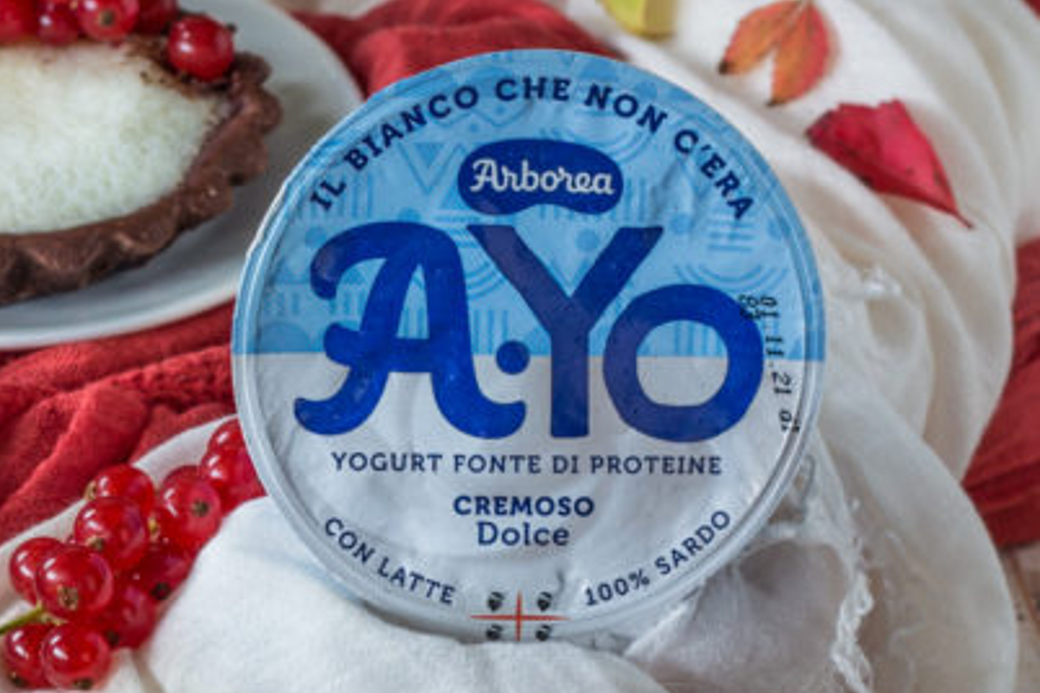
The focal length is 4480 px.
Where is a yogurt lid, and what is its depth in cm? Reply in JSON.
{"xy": [529, 342], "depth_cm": 73.5}
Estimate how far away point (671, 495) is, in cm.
73.9
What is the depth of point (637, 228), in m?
0.729
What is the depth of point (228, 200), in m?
0.825
